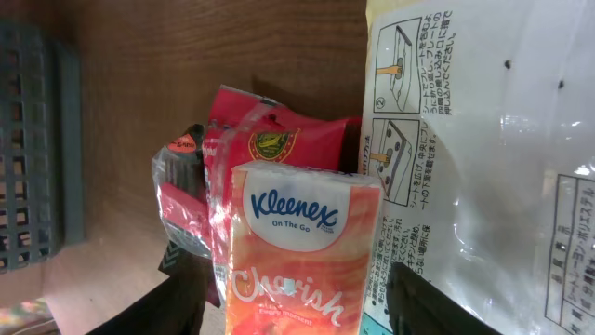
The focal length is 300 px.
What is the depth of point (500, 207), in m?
0.08
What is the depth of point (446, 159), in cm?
9.5
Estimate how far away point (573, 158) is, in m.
0.07
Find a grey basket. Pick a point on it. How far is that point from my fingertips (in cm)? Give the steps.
Where the fingertips would meet: at (294, 277), depth ≈ 9.5 cm
Grey basket: at (40, 84), depth ≈ 42.6 cm
Forward = object depth − fingertip depth = 42.6 − 9.5 = 33.1 cm
Right of the fingertips ≈ -36.3 cm
Down from the fingertips ≈ -15.2 cm
Total distance = √(forward² + right² + down²) = √(33.1² + (-36.3)² + (-15.2)²) = 51.4 cm
